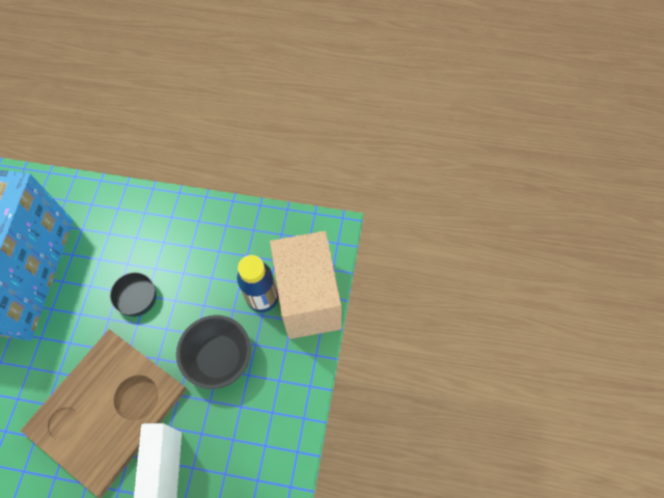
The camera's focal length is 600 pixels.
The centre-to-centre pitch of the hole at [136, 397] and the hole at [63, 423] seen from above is 89 mm.
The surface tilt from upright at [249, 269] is 90 degrees.
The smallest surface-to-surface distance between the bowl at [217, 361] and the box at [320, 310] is 47 mm.
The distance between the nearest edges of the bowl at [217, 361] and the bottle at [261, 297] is 29 mm.
